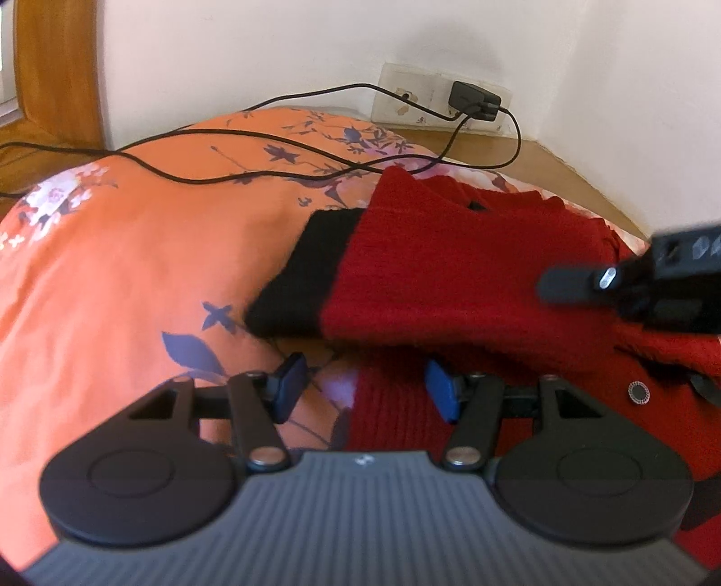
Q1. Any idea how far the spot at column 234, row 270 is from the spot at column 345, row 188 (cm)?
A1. approximately 14 cm

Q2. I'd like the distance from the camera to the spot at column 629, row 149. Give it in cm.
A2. approximately 45 cm

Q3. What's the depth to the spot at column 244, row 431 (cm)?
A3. approximately 7 cm

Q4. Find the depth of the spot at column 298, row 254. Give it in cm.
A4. approximately 20 cm

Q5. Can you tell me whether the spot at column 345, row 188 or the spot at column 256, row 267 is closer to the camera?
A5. the spot at column 256, row 267

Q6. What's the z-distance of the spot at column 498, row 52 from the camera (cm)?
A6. approximately 42 cm

